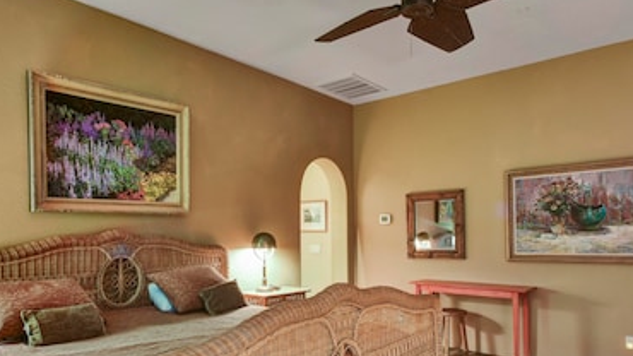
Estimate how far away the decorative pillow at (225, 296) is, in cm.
337.1
